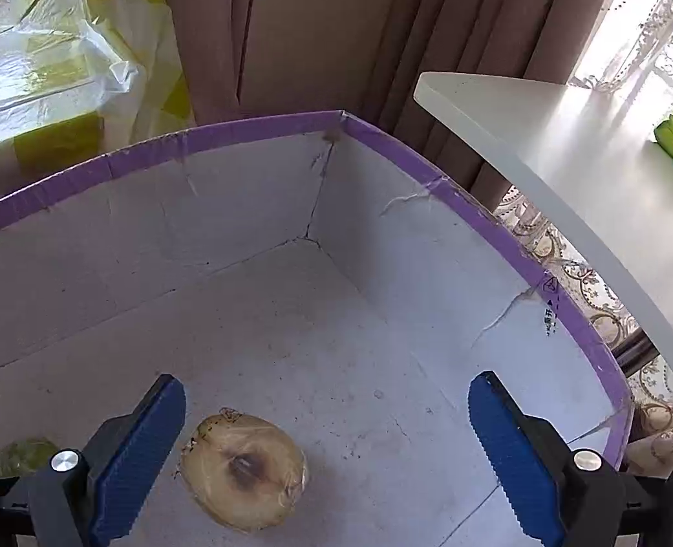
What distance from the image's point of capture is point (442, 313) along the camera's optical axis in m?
0.246

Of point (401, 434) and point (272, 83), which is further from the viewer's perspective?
point (272, 83)

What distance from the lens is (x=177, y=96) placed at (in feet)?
1.448

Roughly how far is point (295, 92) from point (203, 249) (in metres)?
0.556

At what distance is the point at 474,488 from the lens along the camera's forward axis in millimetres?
219

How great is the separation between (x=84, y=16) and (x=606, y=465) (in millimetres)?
456

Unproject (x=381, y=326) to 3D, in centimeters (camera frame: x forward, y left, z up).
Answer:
(28.1, -3.2, -3.7)

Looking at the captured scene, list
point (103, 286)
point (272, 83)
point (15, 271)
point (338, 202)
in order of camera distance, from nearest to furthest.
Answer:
1. point (15, 271)
2. point (103, 286)
3. point (338, 202)
4. point (272, 83)

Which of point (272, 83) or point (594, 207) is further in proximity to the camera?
point (272, 83)

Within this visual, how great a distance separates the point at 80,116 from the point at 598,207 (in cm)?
34.3

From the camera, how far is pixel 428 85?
280 mm

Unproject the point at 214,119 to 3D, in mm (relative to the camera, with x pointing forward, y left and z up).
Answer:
(547, 181, 230)

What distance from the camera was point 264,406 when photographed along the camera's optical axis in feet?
0.750

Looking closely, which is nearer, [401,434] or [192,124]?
[401,434]

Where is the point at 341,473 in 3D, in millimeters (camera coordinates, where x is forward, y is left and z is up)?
(213, -3, -117)

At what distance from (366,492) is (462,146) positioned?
0.602 meters

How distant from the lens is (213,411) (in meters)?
0.218

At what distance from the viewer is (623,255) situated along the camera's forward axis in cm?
20.3

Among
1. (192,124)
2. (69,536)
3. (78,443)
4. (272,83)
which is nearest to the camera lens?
(69,536)

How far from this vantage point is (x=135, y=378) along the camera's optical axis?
0.217 m

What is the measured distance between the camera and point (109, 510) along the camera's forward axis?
59mm

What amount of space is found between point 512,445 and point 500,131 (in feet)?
0.790

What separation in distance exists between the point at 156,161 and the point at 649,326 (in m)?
0.300
